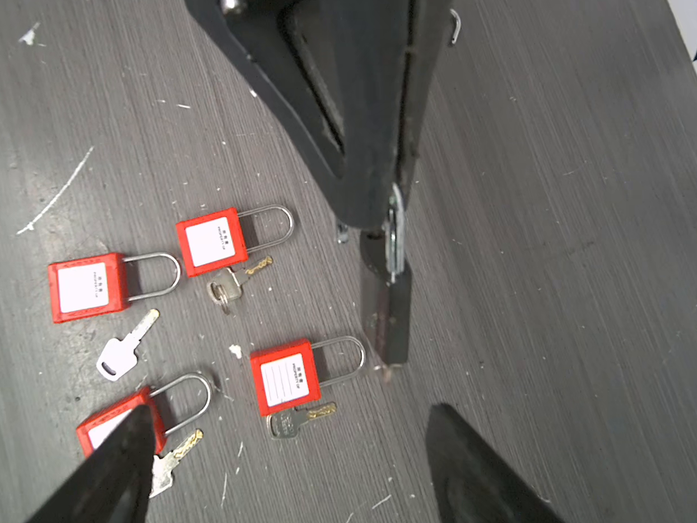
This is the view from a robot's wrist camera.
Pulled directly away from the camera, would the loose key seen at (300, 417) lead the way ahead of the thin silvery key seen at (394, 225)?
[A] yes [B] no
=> [A]
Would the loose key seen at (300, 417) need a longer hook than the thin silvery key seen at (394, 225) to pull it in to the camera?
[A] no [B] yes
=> [B]
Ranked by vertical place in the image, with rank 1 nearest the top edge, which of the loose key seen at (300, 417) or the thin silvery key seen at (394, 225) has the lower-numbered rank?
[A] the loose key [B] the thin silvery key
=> [B]
